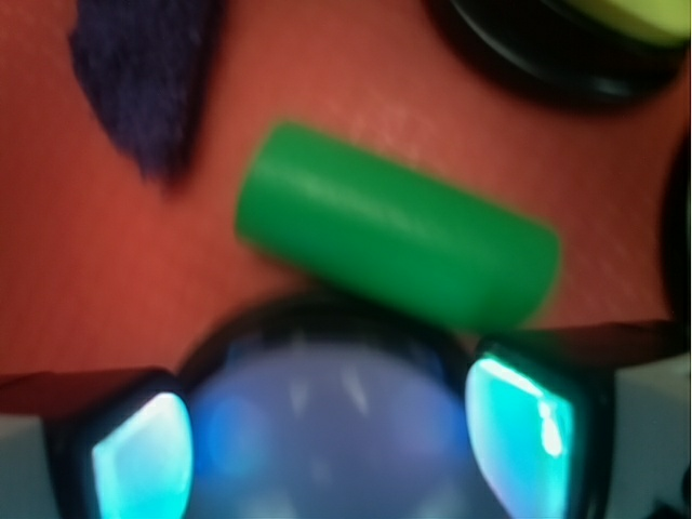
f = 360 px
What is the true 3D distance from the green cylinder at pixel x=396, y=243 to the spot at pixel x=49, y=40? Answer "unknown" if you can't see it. 4.8 inches
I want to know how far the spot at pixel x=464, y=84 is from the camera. 3.7 inches
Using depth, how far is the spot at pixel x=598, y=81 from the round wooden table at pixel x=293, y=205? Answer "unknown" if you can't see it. unknown
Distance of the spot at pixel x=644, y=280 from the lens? 3.8 inches
